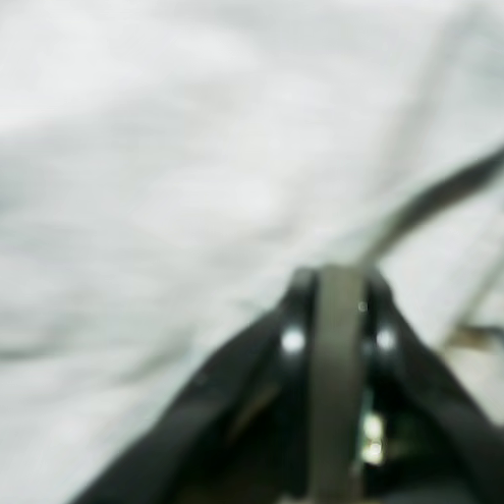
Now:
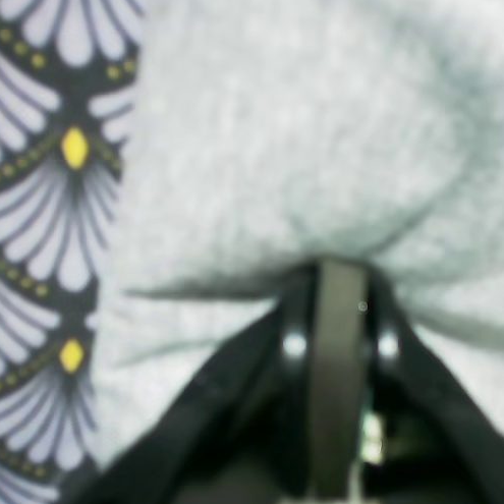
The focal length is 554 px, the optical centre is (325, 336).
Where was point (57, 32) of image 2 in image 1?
out of view
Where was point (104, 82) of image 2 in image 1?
out of view
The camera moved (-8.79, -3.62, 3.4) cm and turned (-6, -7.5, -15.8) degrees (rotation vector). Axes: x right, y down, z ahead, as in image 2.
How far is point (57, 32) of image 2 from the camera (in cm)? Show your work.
Match in image 1: out of view, so can't triangulate
Depth ≈ 9.3 cm
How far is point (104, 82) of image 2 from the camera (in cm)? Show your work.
Match in image 1: out of view, so can't triangulate
Depth ≈ 9.7 cm
